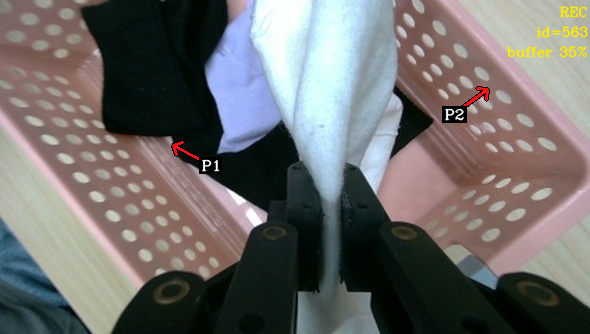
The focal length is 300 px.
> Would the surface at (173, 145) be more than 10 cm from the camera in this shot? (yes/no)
yes
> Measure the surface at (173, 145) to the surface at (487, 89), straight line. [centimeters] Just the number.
20.6
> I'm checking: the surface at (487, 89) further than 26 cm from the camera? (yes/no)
no
